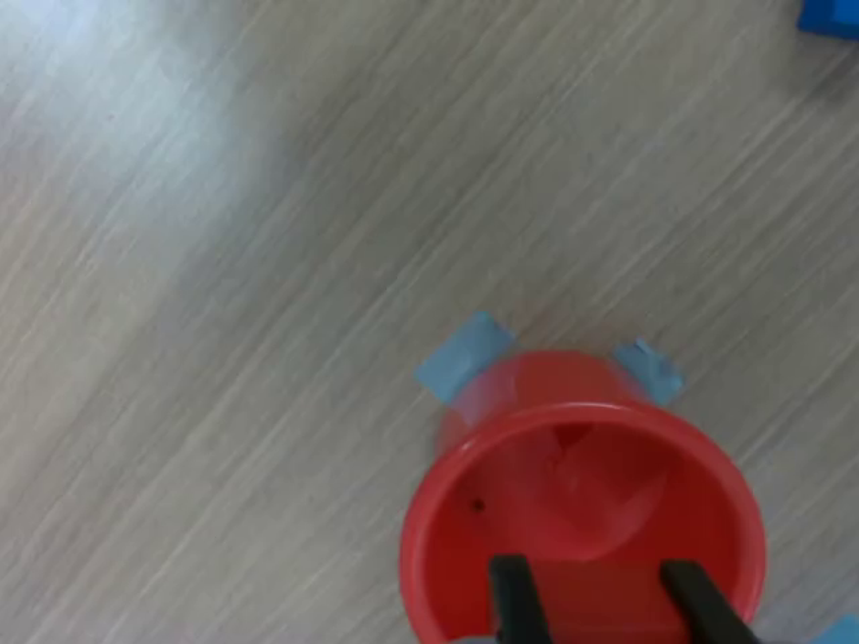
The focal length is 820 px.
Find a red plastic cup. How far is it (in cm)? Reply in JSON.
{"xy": [559, 468], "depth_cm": 27.9}
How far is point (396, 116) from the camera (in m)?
0.258
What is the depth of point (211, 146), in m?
0.262
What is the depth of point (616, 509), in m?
0.280
